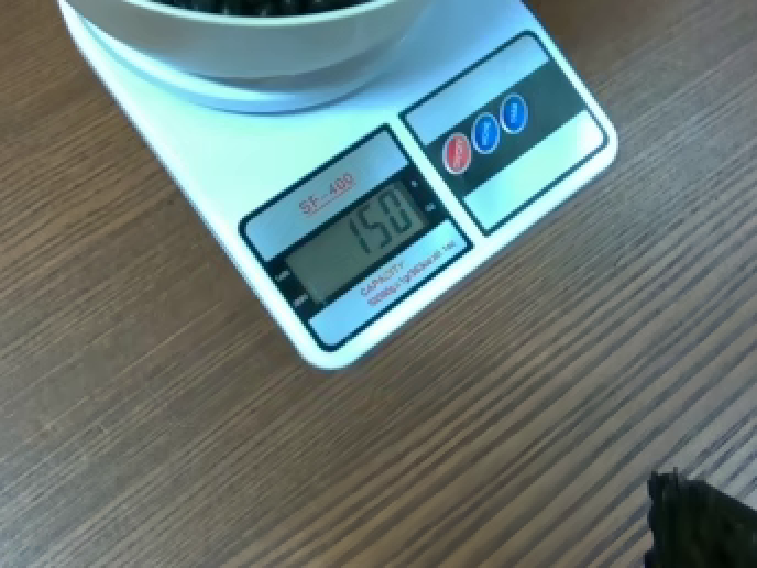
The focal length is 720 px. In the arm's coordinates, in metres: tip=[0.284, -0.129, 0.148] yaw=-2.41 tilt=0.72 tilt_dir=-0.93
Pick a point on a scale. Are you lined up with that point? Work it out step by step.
Scale: pixel (366, 170)
Spot straight below the gripper: (290, 471)
Error right in the image ≈ 0.023 m
Error up in the image ≈ 0.104 m
Image right, in the arm's axes = (cos(yaw), sin(yaw)) = (cos(-2.41), sin(-2.41)) = (-0.744, -0.668)
Image up, in the arm's axes = (-sin(yaw), cos(yaw)) = (0.668, -0.744)
Move = error right × image right + error up × image up = 0.023 × (-0.744, -0.668) + 0.104 × (0.668, -0.744) = (0.052, -0.093) m
New position = tip + move = (0.284, -0.129) + (0.052, -0.093) = (0.336, -0.222) m
Distance to move = √(0.052² + (-0.093)²) = 0.107 m
Lined up (within 0.02 m)? 0.107 ≥ 0.02, so no
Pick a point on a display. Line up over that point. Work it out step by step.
Display: pixel (381, 225)
Spot straight below the gripper: (290, 471)
Error right in the image ≈ 0.029 m
Error up in the image ≈ 0.085 m
Image right, in the arm's axes = (cos(yaw), sin(yaw)) = (cos(-2.41), sin(-2.41)) = (-0.744, -0.668)
Image up, in the arm's axes = (-sin(yaw), cos(yaw)) = (0.668, -0.744)
Move = error right × image right + error up × image up = 0.029 × (-0.744, -0.668) + 0.085 × (0.668, -0.744) = (0.035, -0.083) m
New position = tip + move = (0.284, -0.129) + (0.035, -0.083) = (0.319, -0.212) m
Distance to move = √(0.035² + (-0.083)²) = 0.090 m
Lined up already (within 0.02 m)? 0.090 ≥ 0.02, so no
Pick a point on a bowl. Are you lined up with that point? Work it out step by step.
Bowl: pixel (225, 47)
Spot straight below the gripper: (290, 471)
Error right in the image ≈ -0.023 m
Error up in the image ≈ 0.106 m
Image right, in the arm's axes = (cos(yaw), sin(yaw)) = (cos(-2.41), sin(-2.41)) = (-0.744, -0.668)
Image up, in the arm's axes = (-sin(yaw), cos(yaw)) = (0.668, -0.744)
Move = error right × image right + error up × image up = -0.023 × (-0.744, -0.668) + 0.106 × (0.668, -0.744) = (0.088, -0.064) m
New position = tip + move = (0.284, -0.129) + (0.088, -0.064) = (0.372, -0.193) m
Distance to move = √(0.088² + (-0.064)²) = 0.109 m
Lined up (within 0.02 m)? 0.109 ≥ 0.02, so no
